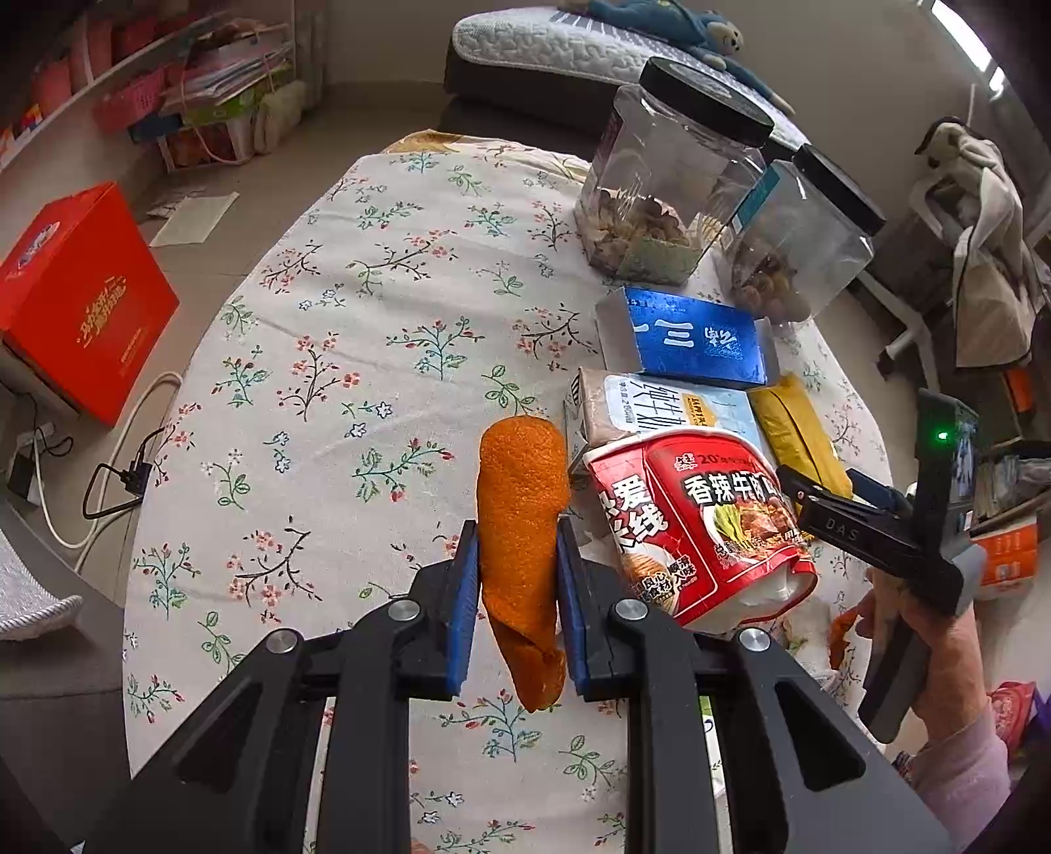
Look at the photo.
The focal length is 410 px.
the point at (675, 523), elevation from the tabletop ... 60 millimetres.
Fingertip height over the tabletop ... 73 millimetres.
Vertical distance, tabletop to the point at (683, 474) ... 60 millimetres.
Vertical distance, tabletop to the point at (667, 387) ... 30 millimetres.
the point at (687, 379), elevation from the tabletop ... 31 millimetres.
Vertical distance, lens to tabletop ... 205 millimetres.
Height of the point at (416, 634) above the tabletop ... 120 millimetres.
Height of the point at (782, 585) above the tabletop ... 72 millimetres.
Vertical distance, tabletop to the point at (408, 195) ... 0 millimetres.
